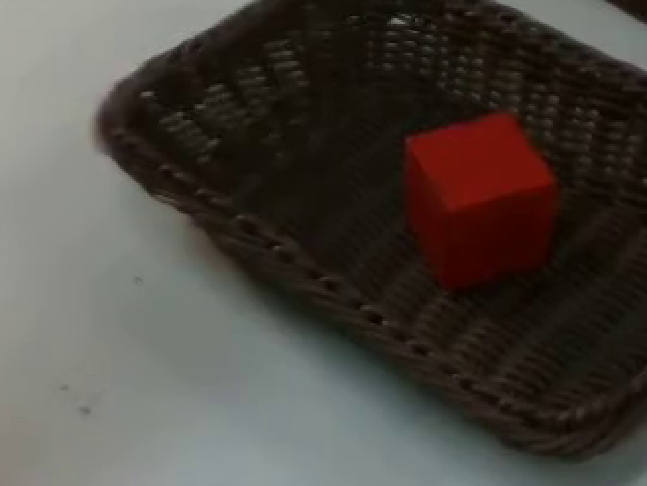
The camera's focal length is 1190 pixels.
Looking through the camera, the red cube at (478, 197) is about 49.1 cm away.
The distance between the lens and the point at (264, 183) is 58.4 cm.
In the real scene, the red cube at (478, 197) and the point at (614, 276) are separated by 7.7 cm, point to point.
In this image, the depth of the point at (227, 394) is roughly 50.7 cm.
